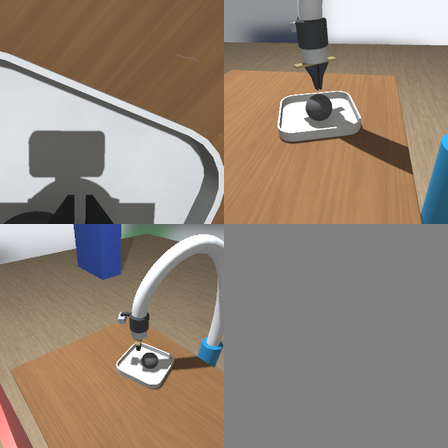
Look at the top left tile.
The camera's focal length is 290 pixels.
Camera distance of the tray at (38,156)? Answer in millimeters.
approx. 195 mm
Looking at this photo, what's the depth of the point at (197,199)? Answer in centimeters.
approx. 21.1 cm
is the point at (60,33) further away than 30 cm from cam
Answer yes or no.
no
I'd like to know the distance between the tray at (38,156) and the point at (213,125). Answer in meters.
approx. 0.124 m
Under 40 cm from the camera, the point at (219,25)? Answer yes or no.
yes
